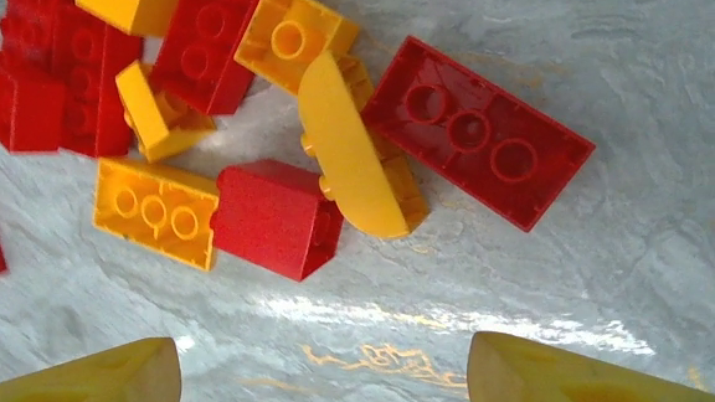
How broad is the red block at pixel column 509, row 155?
=> Around 3.1 centimeters, I'd say.
Length of the red block at pixel column 509, row 155 (longest side)?
=> Estimated 6.3 centimeters.
Seen from the camera, which is farther off, the red lego at pixel column 195, row 68 or the red block at pixel column 509, row 155?
=> That would be the red lego.
